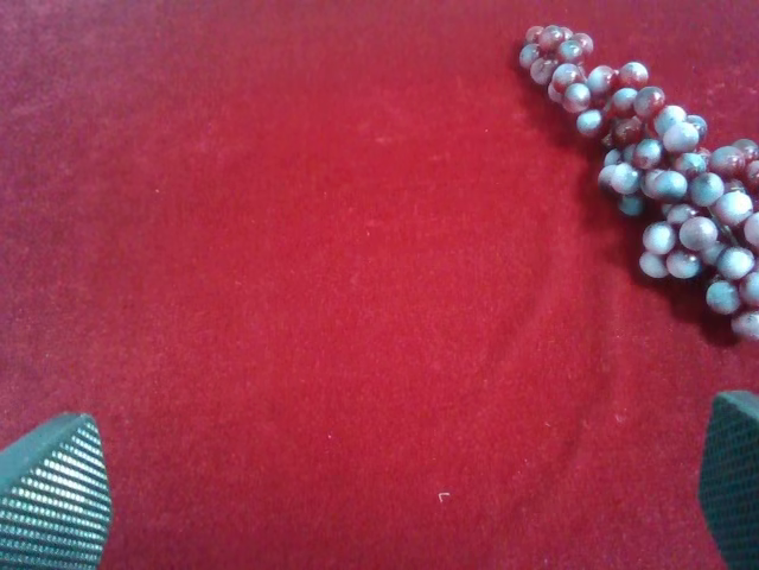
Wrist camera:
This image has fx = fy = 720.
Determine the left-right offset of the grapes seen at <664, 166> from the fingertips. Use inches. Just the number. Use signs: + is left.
-6
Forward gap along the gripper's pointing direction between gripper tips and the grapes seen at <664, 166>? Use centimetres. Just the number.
31
